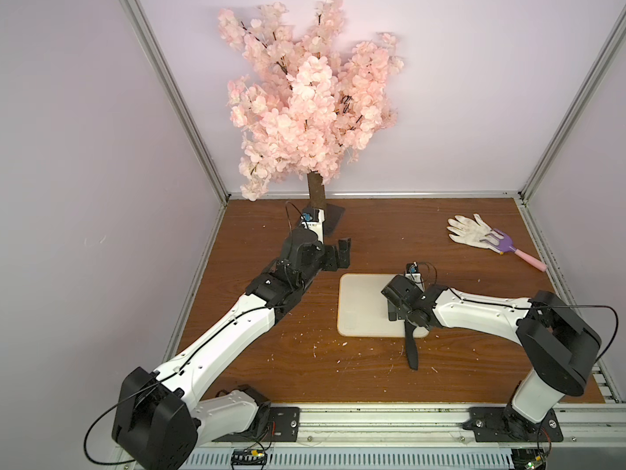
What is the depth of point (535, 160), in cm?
115.5
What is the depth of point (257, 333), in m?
0.53
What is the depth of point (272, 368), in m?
0.84
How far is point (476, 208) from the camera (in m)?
1.21
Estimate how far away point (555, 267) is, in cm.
108.3
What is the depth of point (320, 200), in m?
1.07
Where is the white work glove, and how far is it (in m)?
(463, 229), 1.123 m
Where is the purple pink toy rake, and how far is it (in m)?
(505, 245), 1.065 m
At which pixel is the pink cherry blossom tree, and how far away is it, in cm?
(302, 129), 65.9 cm
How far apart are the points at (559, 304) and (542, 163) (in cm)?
79.5
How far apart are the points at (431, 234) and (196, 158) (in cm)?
85.8
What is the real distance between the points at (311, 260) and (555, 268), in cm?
90.1
